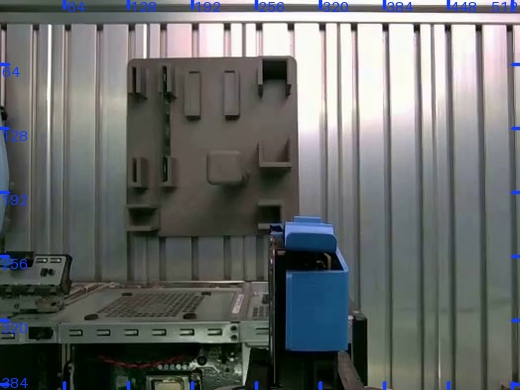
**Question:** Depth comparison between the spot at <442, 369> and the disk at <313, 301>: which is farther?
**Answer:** The spot at <442, 369>

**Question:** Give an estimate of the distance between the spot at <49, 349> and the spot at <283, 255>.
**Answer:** 45.1 centimeters

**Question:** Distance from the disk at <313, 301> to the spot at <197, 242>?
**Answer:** 37.5 centimeters

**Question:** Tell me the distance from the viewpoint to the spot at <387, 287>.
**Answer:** 47.5 centimeters

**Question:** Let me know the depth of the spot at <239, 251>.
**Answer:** 48.1 centimeters

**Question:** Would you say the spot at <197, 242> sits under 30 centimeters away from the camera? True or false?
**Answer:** False

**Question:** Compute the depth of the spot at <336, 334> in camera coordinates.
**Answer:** 12.0 centimeters

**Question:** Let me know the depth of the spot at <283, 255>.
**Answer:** 13.0 centimeters

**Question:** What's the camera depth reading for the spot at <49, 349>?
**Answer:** 46.5 centimeters

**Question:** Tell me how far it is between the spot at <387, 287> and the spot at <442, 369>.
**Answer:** 12.4 centimeters

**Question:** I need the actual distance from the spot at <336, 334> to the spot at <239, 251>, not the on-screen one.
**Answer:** 36.5 centimeters

